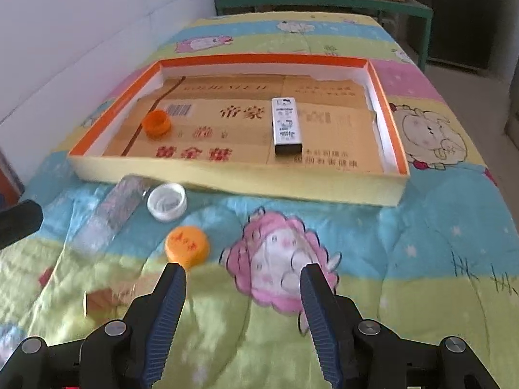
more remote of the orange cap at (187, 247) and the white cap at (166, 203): the white cap
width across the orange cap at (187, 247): 3.0 cm
